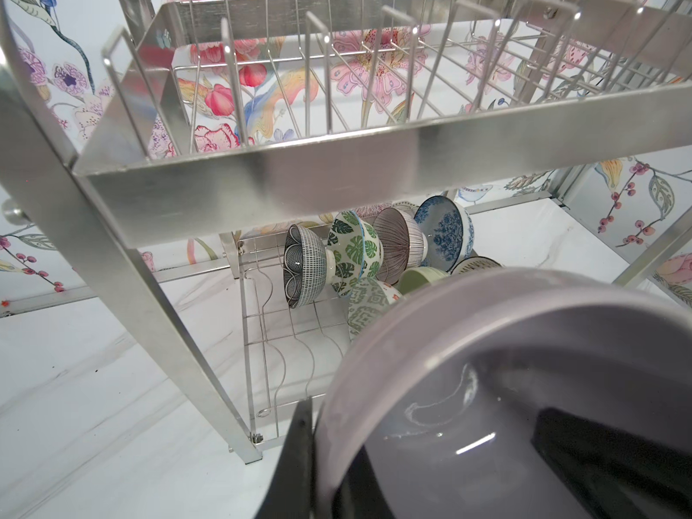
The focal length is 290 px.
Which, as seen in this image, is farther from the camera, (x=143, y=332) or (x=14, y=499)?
(x=14, y=499)

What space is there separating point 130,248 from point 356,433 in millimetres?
103

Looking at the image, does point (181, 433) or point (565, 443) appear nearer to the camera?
point (565, 443)

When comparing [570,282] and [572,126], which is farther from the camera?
[572,126]

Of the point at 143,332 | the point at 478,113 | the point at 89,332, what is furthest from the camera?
the point at 89,332

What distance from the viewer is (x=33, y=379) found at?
0.38 meters

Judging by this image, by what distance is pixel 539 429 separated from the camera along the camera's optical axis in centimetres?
9.4

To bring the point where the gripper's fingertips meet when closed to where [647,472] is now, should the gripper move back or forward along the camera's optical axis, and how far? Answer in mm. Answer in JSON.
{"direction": "back", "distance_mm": 22}

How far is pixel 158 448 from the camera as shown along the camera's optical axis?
13.43 inches

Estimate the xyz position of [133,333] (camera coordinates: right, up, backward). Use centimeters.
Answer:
(-10.2, -3.3, -13.2)

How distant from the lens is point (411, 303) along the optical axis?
80 millimetres

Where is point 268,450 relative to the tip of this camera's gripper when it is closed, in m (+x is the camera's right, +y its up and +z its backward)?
(-0.086, -0.166, -0.255)

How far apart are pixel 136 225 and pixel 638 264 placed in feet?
1.24

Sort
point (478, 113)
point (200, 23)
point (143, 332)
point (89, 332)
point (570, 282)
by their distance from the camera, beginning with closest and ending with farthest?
1. point (570, 282)
2. point (478, 113)
3. point (143, 332)
4. point (200, 23)
5. point (89, 332)

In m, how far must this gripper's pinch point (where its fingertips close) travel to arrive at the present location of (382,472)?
0.05

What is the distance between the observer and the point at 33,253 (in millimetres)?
429

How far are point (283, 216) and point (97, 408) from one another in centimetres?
44.0

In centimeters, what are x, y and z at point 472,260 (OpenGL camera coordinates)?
(16.7, 0.0, -40.3)

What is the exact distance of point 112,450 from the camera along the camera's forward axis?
13.20 inches

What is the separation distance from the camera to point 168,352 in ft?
0.49

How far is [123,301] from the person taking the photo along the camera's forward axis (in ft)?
0.38

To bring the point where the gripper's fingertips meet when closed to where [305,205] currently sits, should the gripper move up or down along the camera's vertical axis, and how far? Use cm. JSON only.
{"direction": "up", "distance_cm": 6.8}

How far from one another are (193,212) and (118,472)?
0.40 metres

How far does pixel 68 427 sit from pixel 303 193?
468 mm

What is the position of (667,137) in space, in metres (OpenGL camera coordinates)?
(0.155, 0.055, -0.153)

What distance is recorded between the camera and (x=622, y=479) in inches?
3.16
